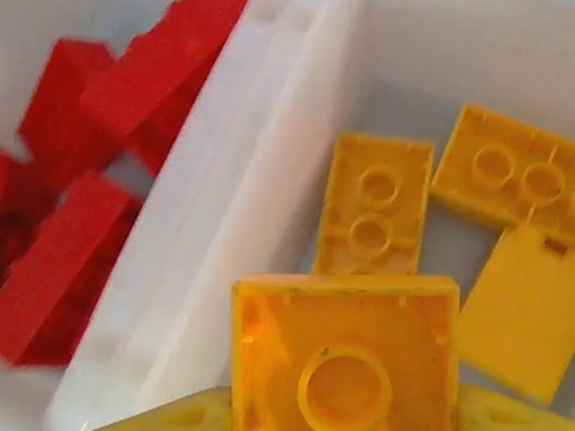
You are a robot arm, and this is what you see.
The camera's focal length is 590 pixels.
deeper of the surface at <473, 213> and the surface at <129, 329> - The surface at <473, 213>.
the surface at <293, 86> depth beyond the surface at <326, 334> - 6.0 cm.
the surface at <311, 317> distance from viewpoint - 8.1 cm.
